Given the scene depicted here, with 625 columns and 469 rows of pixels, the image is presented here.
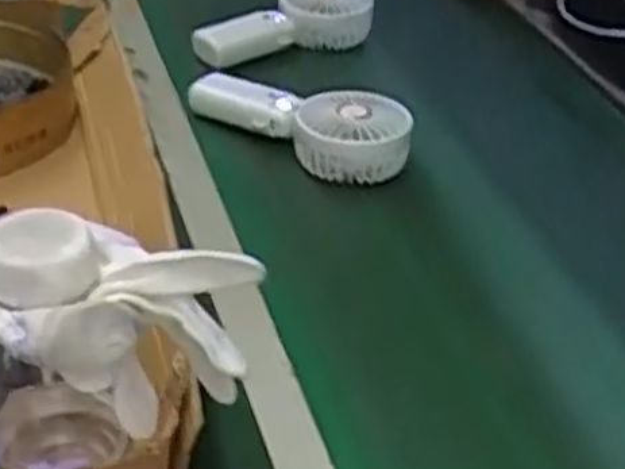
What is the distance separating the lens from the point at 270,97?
793 millimetres

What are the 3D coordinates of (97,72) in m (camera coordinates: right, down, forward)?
(-0.170, -0.128, 0.778)

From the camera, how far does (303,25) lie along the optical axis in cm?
92.0

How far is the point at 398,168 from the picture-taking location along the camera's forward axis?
29.76 inches

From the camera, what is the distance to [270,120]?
0.765 metres

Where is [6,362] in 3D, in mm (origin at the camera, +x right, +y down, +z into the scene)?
(-120, 50, 381)

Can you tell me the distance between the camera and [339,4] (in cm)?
94.8

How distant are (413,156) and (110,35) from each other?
27.2 centimetres

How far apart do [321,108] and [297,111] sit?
0.019m

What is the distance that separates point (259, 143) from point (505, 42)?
0.342 m

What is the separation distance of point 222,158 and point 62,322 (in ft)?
1.364

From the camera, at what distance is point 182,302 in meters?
0.395

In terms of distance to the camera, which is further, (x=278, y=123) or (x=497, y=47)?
(x=497, y=47)

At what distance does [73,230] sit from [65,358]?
50 mm

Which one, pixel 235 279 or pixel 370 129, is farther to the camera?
pixel 370 129

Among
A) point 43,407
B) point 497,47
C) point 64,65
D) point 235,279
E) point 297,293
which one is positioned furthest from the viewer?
point 497,47

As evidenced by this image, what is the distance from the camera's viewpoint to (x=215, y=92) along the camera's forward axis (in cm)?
76.7

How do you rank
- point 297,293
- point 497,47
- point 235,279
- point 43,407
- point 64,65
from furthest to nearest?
point 497,47 > point 297,293 > point 64,65 > point 43,407 > point 235,279

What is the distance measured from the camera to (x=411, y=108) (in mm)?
757

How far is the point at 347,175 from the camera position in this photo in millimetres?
747

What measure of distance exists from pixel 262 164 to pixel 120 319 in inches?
16.20

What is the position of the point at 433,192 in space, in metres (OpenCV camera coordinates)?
(0.095, -0.033, 0.769)
